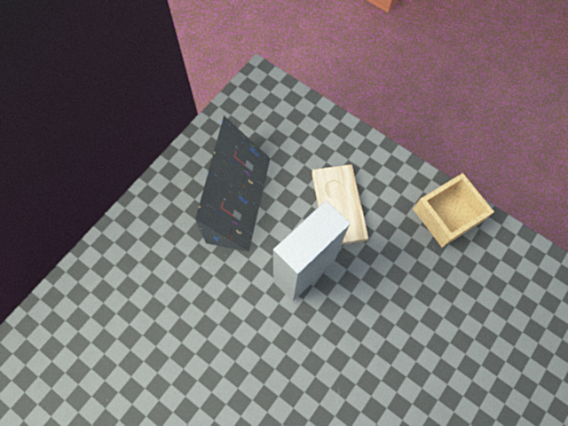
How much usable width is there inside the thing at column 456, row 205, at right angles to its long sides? About 59 millimetres
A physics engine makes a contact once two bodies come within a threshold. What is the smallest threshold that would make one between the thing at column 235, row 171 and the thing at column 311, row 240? About 58 millimetres
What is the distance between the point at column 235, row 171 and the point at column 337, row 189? About 161 millimetres
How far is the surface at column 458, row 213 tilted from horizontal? About 0°
